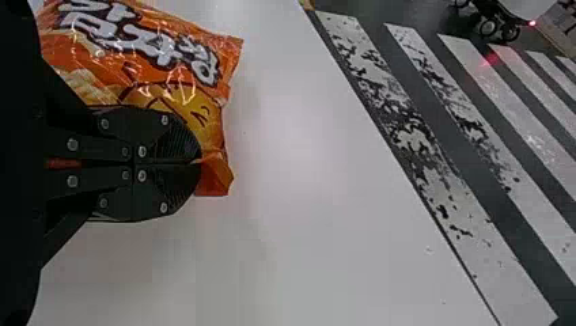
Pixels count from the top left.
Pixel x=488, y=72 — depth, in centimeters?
Depth: 286.1 centimeters.

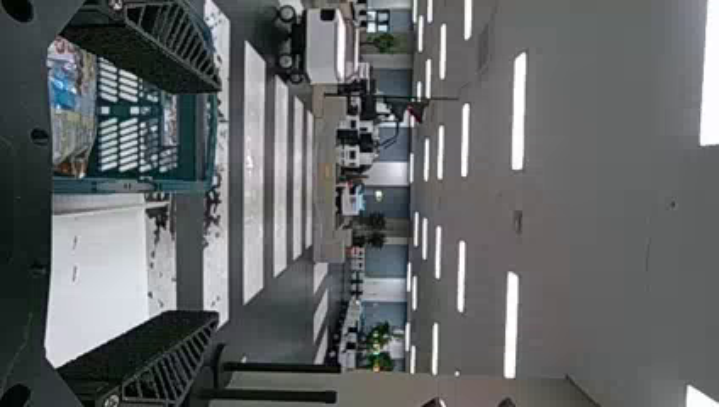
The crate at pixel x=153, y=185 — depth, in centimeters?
Depth: 35.0 centimeters.

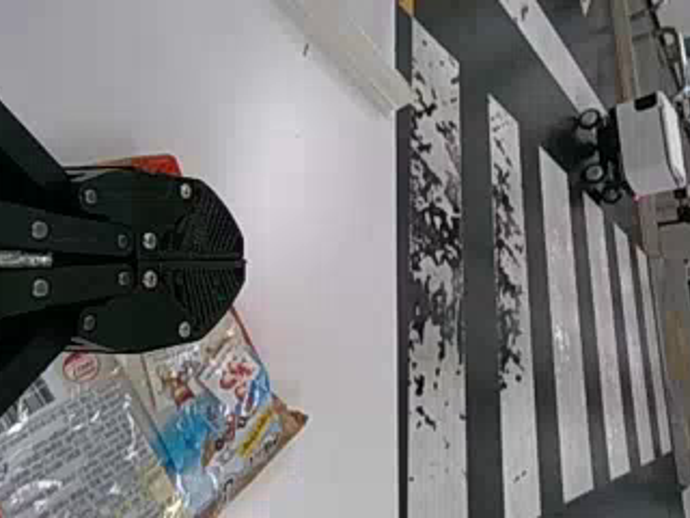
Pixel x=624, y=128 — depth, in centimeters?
Depth: 362.8 centimeters.

